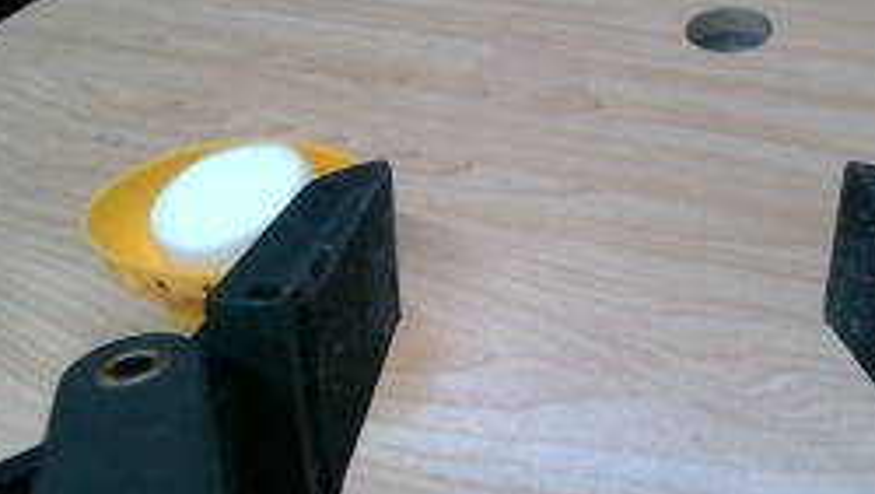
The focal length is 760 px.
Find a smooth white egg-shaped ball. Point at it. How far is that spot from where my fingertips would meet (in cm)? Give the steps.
Where the fingertips would meet: pixel (612, 233), depth ~ 11.2 cm
Smooth white egg-shaped ball: pixel (225, 197), depth ~ 28.8 cm
Forward = object depth - fingertip depth = 28.8 - 11.2 = 17.6 cm
Right of the fingertips ~ -13.3 cm
Down from the fingertips ~ -0.3 cm
Distance = sqrt(forward**2 + right**2 + down**2) = sqrt(17.6**2 + (-13.3)**2 + (-0.3)**2) = 22.1 cm
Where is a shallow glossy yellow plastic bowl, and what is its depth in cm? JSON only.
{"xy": [117, 218], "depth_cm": 31.1}
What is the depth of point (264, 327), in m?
0.07
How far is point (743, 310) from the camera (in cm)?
29.5
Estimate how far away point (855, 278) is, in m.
0.10
